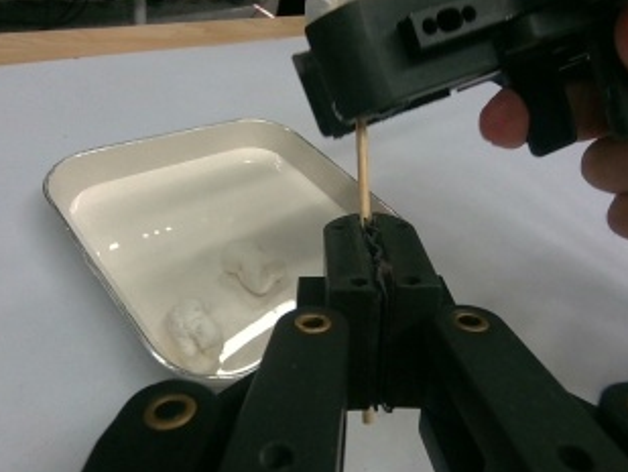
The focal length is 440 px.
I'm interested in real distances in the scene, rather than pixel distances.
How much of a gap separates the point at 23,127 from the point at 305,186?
0.17 meters

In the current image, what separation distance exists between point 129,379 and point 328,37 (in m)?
0.14

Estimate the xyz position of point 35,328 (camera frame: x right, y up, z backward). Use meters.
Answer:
(-0.111, -0.037, -0.177)

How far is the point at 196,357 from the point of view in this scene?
172mm

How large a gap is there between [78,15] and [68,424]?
204.7 centimetres

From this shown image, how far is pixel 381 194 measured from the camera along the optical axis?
11.76 inches

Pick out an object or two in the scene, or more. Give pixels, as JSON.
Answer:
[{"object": "thin wooden skewer", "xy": [362, 178]}]

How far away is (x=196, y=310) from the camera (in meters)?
0.18

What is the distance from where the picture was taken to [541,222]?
32.1 centimetres

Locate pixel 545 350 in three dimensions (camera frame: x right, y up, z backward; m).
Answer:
(0.123, -0.061, -0.230)

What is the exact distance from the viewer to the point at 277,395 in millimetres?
59

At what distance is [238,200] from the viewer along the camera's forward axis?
0.845ft

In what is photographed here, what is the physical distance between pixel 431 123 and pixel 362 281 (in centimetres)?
34.9

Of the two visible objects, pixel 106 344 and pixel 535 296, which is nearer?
pixel 106 344

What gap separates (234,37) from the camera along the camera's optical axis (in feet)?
1.57

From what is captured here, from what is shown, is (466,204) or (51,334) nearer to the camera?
(51,334)

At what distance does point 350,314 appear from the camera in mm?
80

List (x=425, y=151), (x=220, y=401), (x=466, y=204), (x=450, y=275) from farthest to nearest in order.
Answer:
(x=425, y=151) → (x=466, y=204) → (x=450, y=275) → (x=220, y=401)
